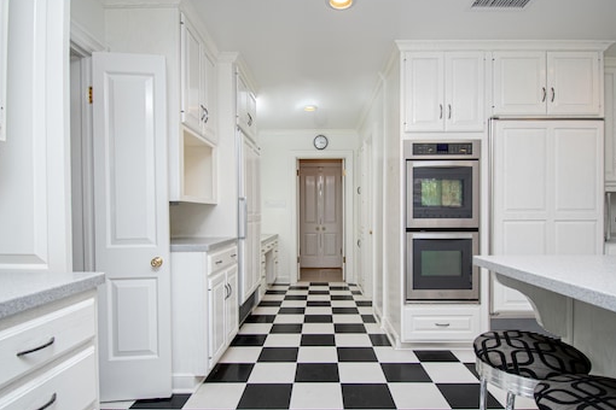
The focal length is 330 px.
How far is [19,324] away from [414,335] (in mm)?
2416

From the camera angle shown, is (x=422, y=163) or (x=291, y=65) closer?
(x=422, y=163)

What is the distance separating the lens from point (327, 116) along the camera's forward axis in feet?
15.2

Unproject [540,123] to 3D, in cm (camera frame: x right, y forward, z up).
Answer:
(184, 252, 64)

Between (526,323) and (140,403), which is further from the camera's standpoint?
(526,323)

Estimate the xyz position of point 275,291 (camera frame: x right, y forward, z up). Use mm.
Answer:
(-457, 4760, -1278)

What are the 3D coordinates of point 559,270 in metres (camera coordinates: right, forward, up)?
(0.82, 1.01, -0.22)

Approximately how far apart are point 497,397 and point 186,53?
114 inches

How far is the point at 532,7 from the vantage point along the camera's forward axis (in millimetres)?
2183

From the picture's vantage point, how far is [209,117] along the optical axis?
266 centimetres

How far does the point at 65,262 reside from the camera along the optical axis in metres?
1.19

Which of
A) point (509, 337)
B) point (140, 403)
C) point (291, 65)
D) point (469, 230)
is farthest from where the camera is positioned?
point (291, 65)

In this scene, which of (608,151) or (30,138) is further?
(608,151)

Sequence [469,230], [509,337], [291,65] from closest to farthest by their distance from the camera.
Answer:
[509,337]
[469,230]
[291,65]

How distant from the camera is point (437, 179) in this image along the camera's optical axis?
101 inches

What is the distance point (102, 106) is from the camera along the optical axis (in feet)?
6.22

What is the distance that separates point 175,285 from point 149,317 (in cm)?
23

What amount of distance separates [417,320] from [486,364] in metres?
1.48

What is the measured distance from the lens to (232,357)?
2.49 m

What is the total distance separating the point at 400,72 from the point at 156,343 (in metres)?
2.59

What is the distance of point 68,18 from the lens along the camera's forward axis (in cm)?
124

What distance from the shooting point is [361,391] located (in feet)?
6.37

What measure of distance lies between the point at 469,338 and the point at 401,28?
2.45 meters
